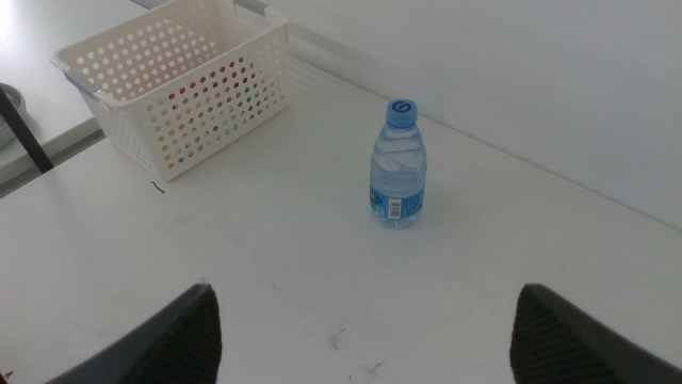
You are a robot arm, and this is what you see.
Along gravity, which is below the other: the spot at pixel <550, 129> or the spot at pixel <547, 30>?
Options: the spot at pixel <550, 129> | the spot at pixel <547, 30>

the spot at pixel <550, 129>

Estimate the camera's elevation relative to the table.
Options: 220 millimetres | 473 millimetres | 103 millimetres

473 millimetres

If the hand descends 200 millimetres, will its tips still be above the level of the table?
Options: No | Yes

Yes

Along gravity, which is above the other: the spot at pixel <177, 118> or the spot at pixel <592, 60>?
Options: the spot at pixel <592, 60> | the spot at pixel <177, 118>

the spot at pixel <592, 60>

